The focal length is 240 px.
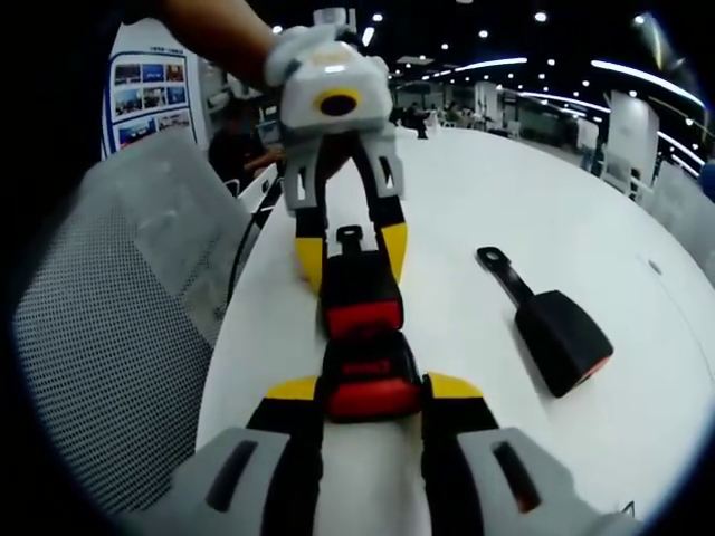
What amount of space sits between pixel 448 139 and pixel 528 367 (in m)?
1.02

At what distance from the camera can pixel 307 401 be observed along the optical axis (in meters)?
0.08

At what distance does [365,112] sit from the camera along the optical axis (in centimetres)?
13.3

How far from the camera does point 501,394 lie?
0.358ft

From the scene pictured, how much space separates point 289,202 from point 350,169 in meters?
0.36

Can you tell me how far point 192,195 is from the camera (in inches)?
8.08

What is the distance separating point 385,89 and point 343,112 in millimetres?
32

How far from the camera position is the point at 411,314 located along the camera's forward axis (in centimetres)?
16.5

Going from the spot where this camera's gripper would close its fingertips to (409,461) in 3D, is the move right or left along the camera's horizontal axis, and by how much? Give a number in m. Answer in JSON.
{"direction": "right", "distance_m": 0.018}

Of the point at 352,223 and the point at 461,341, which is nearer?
the point at 461,341

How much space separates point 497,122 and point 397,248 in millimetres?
6246

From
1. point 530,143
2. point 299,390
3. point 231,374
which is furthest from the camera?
point 530,143

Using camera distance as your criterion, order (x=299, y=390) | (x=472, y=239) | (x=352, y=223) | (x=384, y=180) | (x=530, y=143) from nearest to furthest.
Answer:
(x=299, y=390), (x=384, y=180), (x=472, y=239), (x=352, y=223), (x=530, y=143)

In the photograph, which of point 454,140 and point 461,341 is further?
point 454,140

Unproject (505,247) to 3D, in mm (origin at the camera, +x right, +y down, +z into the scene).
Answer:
(150, -29, 220)

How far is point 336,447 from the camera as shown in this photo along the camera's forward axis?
0.10m

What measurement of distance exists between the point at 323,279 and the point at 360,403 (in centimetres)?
9.2

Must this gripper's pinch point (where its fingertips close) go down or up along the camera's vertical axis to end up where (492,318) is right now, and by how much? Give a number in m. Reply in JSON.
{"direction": "up", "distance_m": 0.029}

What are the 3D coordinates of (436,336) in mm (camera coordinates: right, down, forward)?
(47, 41, 148)

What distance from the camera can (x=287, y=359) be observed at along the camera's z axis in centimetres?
14.3

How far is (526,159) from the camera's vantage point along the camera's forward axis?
62.7 centimetres

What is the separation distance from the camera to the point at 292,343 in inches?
5.99

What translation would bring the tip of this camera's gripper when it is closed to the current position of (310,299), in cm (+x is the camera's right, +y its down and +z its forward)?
(-4.8, -4.1, 5.8)

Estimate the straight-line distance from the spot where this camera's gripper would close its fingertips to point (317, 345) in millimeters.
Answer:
45

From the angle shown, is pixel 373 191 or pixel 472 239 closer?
pixel 373 191

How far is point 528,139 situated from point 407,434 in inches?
253.24

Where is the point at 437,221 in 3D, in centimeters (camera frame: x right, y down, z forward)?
(8.7, -6.3, 27.0)
